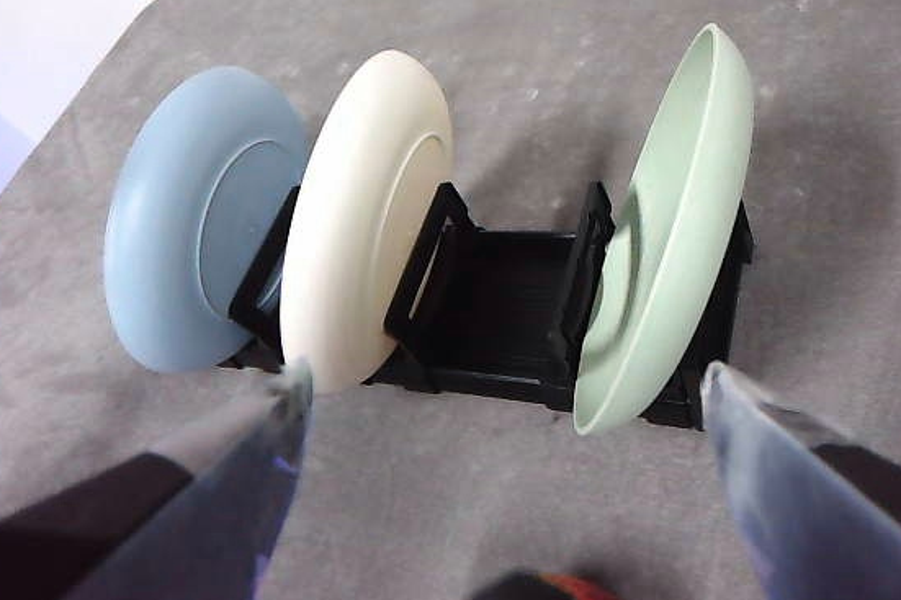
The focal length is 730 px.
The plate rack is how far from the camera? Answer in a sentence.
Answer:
The depth is 47.2 cm.
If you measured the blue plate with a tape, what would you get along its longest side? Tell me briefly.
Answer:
Approximately 19.0 cm.
